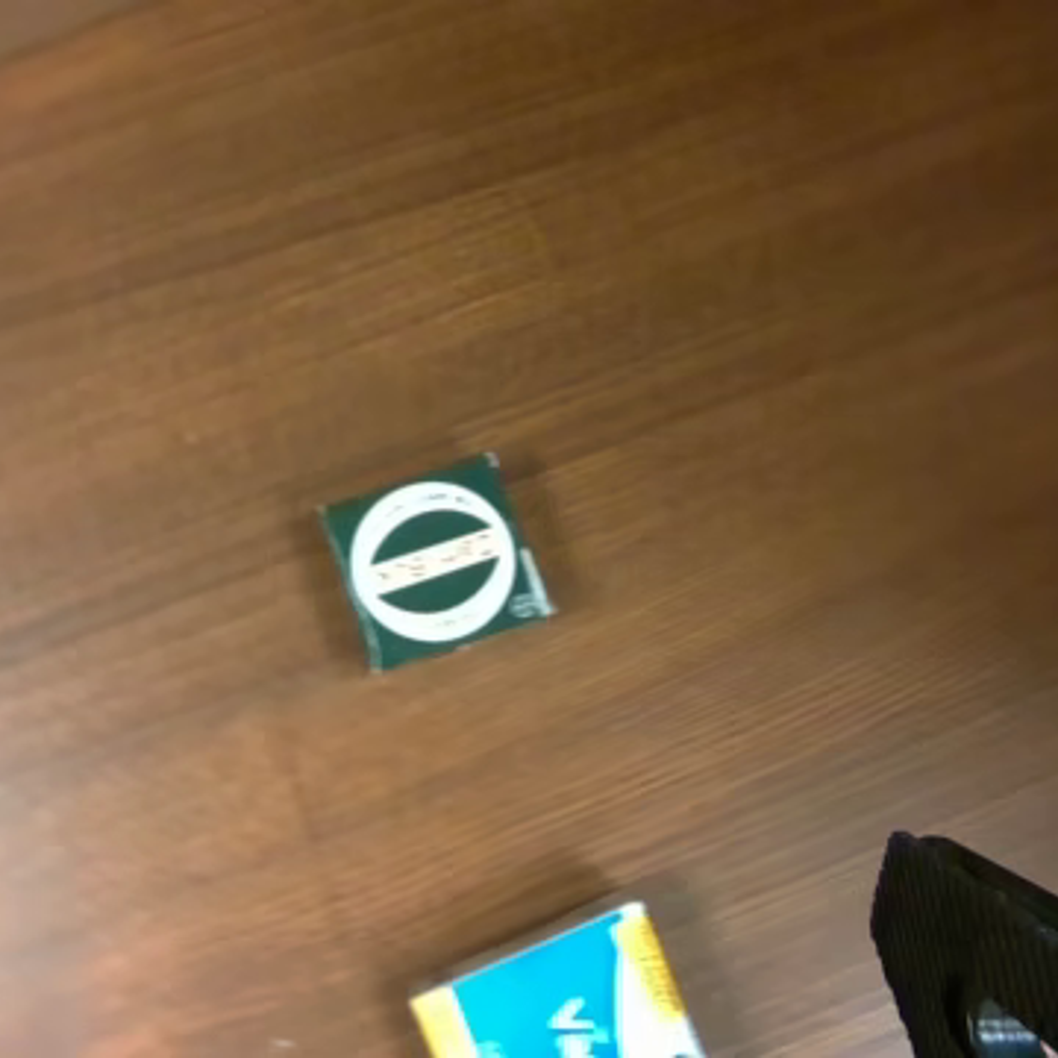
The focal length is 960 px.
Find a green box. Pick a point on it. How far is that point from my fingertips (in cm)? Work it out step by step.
Where the fingertips would meet: pixel (442, 875), depth ≈ 9.5 cm
Green box: pixel (436, 559), depth ≈ 33.3 cm
Ahead = object depth − fingertip depth = 33.3 − 9.5 = 23.8 cm
Right of the fingertips ≈ -0.2 cm
Down from the fingertips ≈ -2.3 cm
Distance = √(ahead² + right² + down²) = √(23.8² + (-0.2)² + (-2.3)²) = 23.9 cm
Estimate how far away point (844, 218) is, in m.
0.388
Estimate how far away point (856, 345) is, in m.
0.378
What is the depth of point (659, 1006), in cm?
30.4
